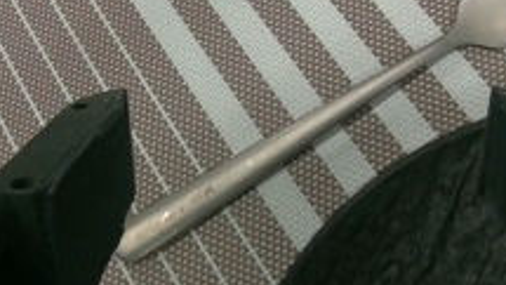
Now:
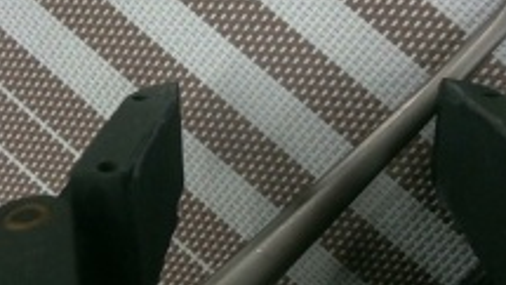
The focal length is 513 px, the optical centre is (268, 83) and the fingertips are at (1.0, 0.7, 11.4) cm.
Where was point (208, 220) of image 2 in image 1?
[213, 136]
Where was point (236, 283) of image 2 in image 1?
[221, 183]
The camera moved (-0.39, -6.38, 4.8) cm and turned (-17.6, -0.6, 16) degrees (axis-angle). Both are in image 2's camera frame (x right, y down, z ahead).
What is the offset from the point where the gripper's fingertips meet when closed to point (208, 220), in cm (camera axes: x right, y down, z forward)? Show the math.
Same point in image 1: (213, 136)
Lens distortion: small
Corrected for the turn = (213, 136) rotated by (17.6, 0.6, -16) degrees = (213, -8)
Disparity in y = -8 − 220 = -228 px
Pixels from centre = -8 − 83 = -91 px
Depth = (focal length × move down − pixels from centre × move ahead) ÷ disparity = (513 × (-6.38) − (-91) × 4.8) ÷ (-228) = (-3272.94 − (-436.8)) ÷ (-228) = -2836.14 ÷ (-228) = 12.4 cm
Right of the camera = (x − centre x) × depth ÷ focal length = (208 − 268) × 12.4 ÷ 513 = -1.5 cm
Down from the camera = (y − centre y) × depth ÷ focal length = (220 − 83) × 12.4 ÷ 513 = 3.3 cm
Offset = (right, down, depth) − fingertips = (-1.5, 3.3, 12.4) − (1.0, 0.7, 11.4) = (-2.5, 2.6, 1.0) cm
Between the fingers? no
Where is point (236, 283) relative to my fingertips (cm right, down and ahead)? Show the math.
Same point in image 1: (221, 183)
Lens distortion: small
Corrected for the turn = (221, 183) rotated by (17.6, 0.6, -16) degrees = (234, 34)
Disparity in y = 34 − 283 = -249 px
Pixels from centre = 34 − 83 = -49 px
Depth = (focal length × move down − pixels from centre × move ahead) ÷ disparity = (513 × (-6.38) − (-49) × 4.8) ÷ (-249) = (-3272.94 − (-235.2)) ÷ (-249) = -3037.74 ÷ (-249) = 12.2 cm
Right of the camera = (x − centre x) × depth ÷ focal length = (236 − 268) × 12.2 ÷ 513 = -0.8 cm
Down from the camera = (y − centre y) × depth ÷ focal length = (283 − 83) × 12.2 ÷ 513 = 4.8 cm
Offset = (right, down, depth) − fingertips = (-0.8, 4.8, 12.2) − (1.0, 0.7, 11.4) = (-1.8, 4.1, 0.8) cm
Between the fingers? no
